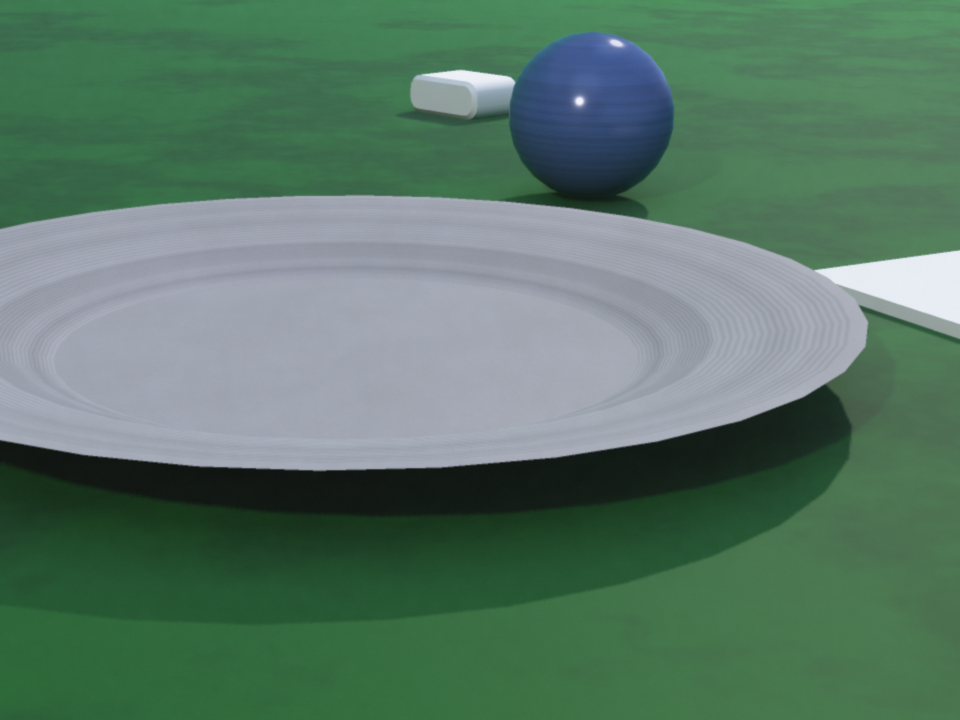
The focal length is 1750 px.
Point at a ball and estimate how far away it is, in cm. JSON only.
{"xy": [591, 115], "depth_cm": 51.7}
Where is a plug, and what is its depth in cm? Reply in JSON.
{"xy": [462, 94], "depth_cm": 69.4}
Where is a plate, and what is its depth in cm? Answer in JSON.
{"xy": [396, 332], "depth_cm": 38.1}
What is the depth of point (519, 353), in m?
0.367
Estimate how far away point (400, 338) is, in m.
0.377
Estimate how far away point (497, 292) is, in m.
0.416
